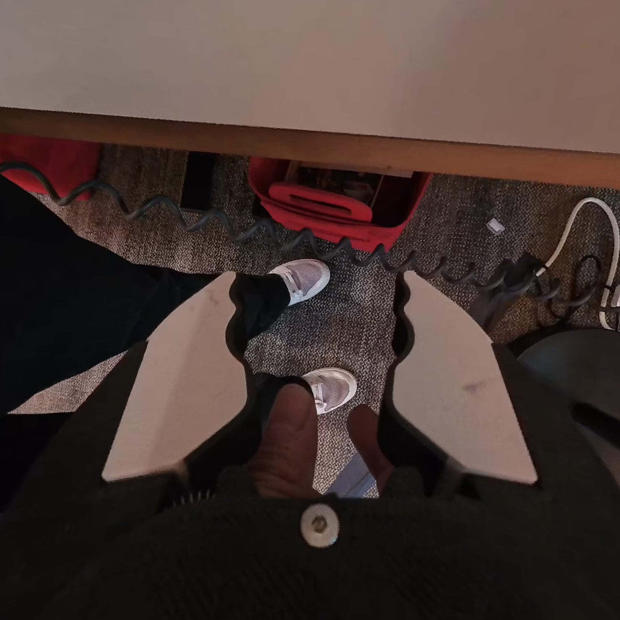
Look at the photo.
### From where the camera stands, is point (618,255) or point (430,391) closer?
Point (430,391) is nearer.

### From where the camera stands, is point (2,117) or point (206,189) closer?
Point (2,117) is nearer.

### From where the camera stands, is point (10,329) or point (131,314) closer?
Point (10,329) is nearer.

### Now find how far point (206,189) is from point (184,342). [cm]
~88.9 cm

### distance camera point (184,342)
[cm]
Depth: 9.1 cm.

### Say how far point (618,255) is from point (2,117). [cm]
Just about 99.9 cm.

